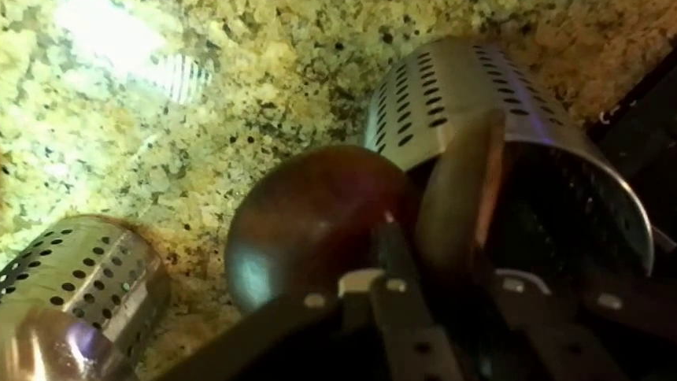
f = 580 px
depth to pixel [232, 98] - 40.1cm
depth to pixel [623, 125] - 37.5cm
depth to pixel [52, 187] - 44.4cm
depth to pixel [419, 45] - 37.5cm
